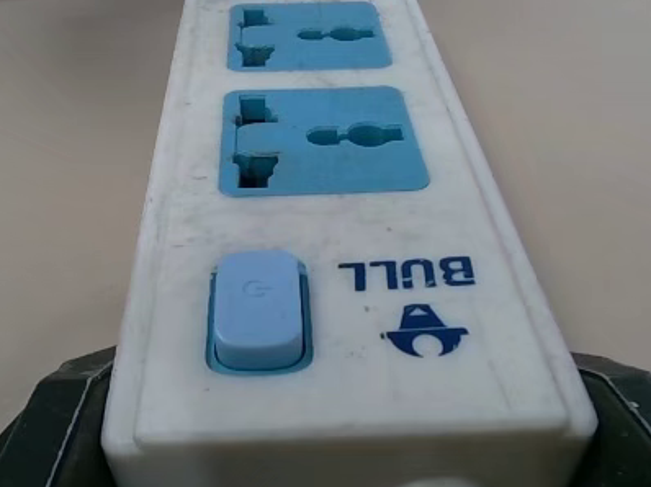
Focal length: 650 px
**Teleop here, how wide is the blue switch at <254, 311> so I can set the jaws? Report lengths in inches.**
approx. 0.4 inches

